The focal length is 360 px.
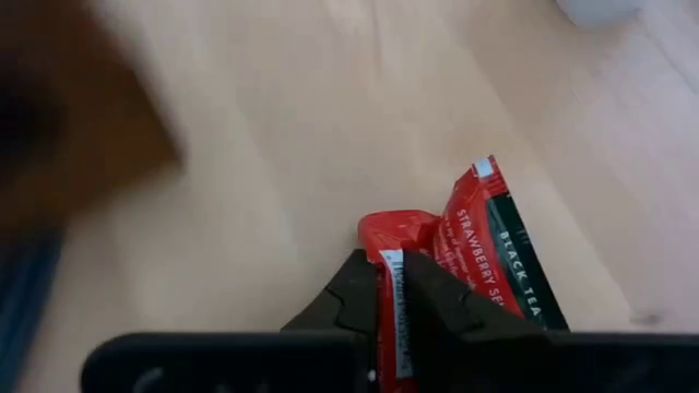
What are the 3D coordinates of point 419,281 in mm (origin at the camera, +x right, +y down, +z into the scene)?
(15, 19, 79)

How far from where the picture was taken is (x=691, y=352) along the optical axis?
34mm

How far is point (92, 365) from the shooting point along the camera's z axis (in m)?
0.034

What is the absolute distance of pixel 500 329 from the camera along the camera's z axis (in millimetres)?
58

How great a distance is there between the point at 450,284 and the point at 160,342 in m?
0.059

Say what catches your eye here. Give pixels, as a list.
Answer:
- red tea sachet (410,236)

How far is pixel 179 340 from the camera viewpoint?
0.034m

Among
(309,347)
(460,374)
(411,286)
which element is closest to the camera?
(309,347)

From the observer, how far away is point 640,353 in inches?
1.33

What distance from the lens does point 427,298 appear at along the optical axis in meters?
0.071

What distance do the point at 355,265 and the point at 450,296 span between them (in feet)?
0.086

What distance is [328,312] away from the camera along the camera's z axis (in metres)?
0.064

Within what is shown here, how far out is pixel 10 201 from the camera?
0.095m

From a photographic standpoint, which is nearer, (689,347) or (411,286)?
(689,347)

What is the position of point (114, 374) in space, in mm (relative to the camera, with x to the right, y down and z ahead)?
(-24, 18, 35)

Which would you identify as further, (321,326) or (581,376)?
(321,326)
